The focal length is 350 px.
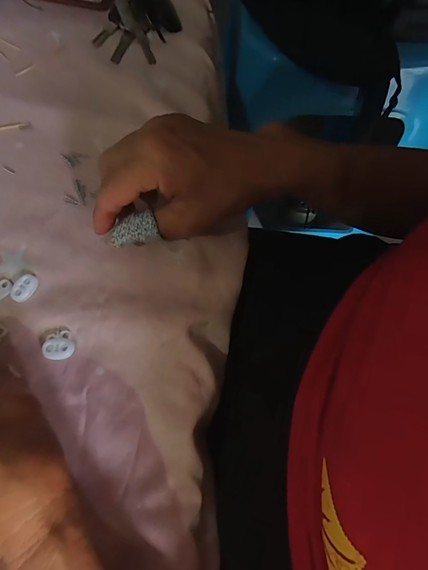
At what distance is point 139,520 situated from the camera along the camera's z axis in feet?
0.731

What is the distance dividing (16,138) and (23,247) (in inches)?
4.25

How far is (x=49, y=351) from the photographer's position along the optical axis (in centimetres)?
25.2

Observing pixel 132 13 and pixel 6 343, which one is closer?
pixel 6 343

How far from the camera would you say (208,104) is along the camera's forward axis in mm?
330

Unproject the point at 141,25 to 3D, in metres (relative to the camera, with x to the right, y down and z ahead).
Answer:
(-0.075, -0.265, 0.346)

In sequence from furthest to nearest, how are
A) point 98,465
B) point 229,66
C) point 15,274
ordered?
point 229,66, point 15,274, point 98,465

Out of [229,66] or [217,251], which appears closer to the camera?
[217,251]

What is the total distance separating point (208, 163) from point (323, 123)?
30.1cm

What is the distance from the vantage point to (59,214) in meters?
0.289

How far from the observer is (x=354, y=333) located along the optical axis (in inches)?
8.03

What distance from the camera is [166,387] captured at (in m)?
0.251

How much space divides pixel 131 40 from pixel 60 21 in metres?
0.080

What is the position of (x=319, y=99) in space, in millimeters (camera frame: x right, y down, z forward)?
(125, -220, 404)

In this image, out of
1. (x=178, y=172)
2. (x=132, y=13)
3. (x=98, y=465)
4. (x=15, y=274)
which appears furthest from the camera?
(x=132, y=13)

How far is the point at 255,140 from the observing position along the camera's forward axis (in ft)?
0.769

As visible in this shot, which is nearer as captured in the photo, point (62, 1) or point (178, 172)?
point (178, 172)

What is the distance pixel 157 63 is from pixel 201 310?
25.8cm

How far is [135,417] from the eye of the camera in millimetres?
245

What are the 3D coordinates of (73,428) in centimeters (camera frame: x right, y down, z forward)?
(-9.7, 9.9, 24.2)

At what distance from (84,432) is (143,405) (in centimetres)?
4.3

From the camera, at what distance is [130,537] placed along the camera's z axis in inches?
8.78

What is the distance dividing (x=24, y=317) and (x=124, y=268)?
0.269 feet
